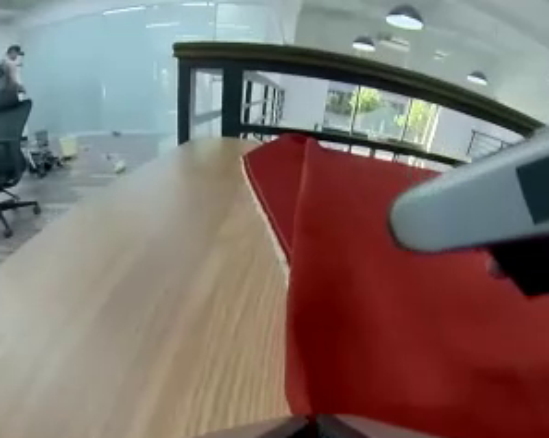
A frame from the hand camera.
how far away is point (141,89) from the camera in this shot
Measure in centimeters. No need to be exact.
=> 512 centimeters
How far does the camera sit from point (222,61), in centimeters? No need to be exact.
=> 80 centimeters
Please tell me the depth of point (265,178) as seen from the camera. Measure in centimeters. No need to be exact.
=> 44 centimeters
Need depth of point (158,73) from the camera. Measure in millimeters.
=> 5005 millimeters
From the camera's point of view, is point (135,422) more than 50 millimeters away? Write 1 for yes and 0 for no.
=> 1
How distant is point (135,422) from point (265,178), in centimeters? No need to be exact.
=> 37 centimeters
